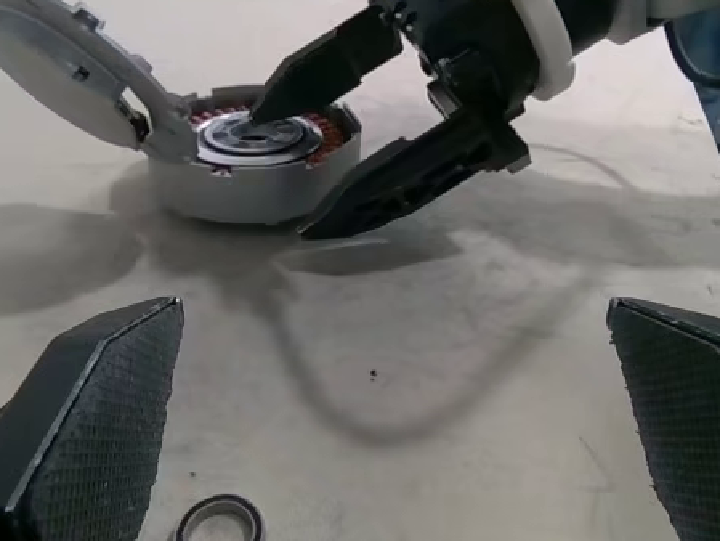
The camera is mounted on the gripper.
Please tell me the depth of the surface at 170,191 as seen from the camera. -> about 0.254 m
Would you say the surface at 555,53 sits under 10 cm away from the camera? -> no
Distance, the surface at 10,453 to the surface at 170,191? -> about 0.204 m
